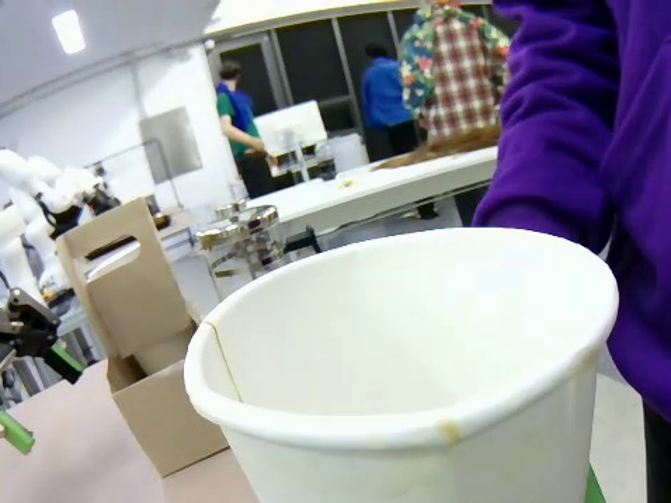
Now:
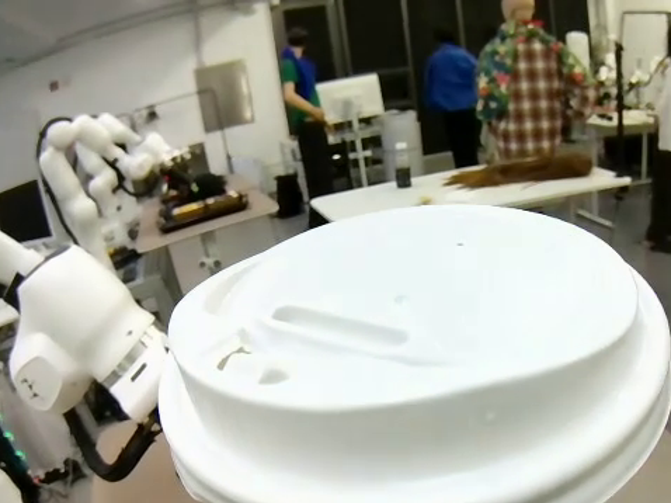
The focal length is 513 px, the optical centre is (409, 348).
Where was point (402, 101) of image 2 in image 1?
[347, 130]
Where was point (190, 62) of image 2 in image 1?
[132, 114]
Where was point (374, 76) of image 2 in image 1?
[312, 103]
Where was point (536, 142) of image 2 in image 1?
[470, 123]
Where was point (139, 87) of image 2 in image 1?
[84, 145]
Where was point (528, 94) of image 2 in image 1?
[454, 76]
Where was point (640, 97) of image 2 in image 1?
hidden
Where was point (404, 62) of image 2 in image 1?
[345, 90]
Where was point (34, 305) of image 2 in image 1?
out of view
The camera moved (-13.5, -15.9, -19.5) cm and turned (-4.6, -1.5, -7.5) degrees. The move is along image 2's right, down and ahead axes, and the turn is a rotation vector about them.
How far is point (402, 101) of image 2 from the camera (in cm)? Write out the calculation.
In image 1: (347, 130)
Lens distortion: too large to triangulate
Depth ≈ 615.9 cm
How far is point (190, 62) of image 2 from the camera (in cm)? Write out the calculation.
In image 1: (132, 114)
Lens distortion: too large to triangulate
Depth ≈ 501.9 cm
